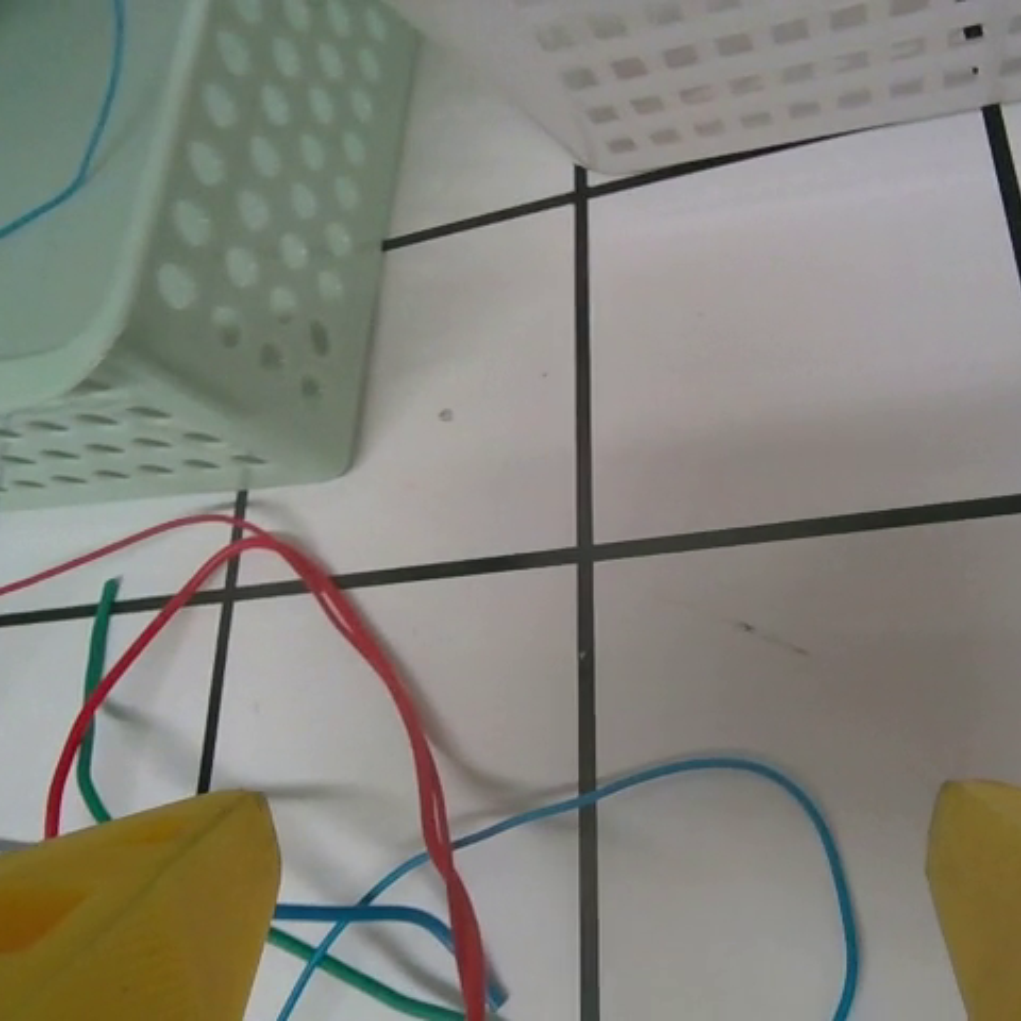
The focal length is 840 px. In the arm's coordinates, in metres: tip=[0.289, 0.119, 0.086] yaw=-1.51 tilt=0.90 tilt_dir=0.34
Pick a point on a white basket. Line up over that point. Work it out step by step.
White basket: pixel (641, 84)
Where the gripper would land: (736, 842)
Gap right in the picture: about 0.002 m
Gap up in the picture: about 0.144 m
Picture right, in the arm's axes = (cos(yaw), sin(yaw)) = (cos(-1.51), sin(-1.51)) = (0.061, -0.998)
Picture up, in the arm's axes = (-sin(yaw), cos(yaw)) = (0.998, 0.061)
Move = gap right * picture right + gap up * picture up = 0.002 * (0.061, -0.998) + 0.144 * (0.998, 0.061) = (0.144, 0.007) m
New position = tip + move = (0.289, 0.119) + (0.144, 0.007) = (0.433, 0.126) m
Distance to move = sqrt(0.144^2 + 0.007^2) = 0.144 m
Lined up to begin with (within 0.02 m)? 0.144 >= 0.02, so no
